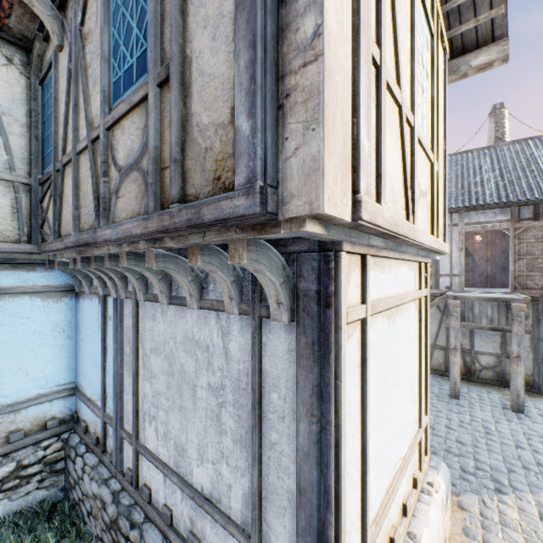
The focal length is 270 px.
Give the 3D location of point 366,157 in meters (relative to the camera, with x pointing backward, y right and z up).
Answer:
(-1.44, 0.50, 0.60)

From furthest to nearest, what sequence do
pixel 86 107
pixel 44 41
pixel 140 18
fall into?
1. pixel 44 41
2. pixel 86 107
3. pixel 140 18

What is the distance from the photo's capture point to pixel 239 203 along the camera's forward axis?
1278mm

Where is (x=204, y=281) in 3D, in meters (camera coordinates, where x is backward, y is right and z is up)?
(-2.48, -0.61, -0.09)

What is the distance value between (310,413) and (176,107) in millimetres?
2072

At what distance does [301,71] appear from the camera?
1226 mm

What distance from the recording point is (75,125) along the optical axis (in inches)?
113

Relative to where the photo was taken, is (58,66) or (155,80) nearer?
(155,80)

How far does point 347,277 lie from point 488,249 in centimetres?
1519

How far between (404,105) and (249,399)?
8.43 ft

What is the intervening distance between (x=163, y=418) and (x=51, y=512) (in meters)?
3.22

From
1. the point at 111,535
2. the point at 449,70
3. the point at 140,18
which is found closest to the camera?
the point at 140,18

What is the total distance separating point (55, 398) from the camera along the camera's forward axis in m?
4.55

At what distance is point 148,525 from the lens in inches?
116

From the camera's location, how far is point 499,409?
7.39 m

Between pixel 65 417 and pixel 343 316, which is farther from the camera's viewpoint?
pixel 65 417

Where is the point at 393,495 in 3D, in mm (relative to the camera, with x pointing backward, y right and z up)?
(-2533, 1136, -2094)

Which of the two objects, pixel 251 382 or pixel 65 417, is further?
pixel 65 417

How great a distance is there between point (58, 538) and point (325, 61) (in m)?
6.09

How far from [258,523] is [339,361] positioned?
146 centimetres

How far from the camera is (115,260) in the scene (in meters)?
2.88

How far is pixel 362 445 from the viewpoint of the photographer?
200cm

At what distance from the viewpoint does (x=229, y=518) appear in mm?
2242
